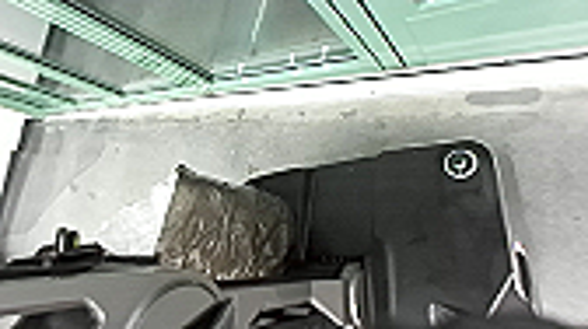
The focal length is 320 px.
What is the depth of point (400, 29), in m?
0.771
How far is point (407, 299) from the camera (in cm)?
58.0
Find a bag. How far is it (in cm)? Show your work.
Position in the image: (222, 229)
Edges: (168, 214), (290, 246)
Size in pixels = sqrt((290 - 168)^2 + (246 - 214)^2) = 126 px
True size: about 24.0 cm
Depth = focal length * true size / size in pixels = 320 * 24.0 / 126 = 61.0 cm
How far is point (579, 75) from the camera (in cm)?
70.5
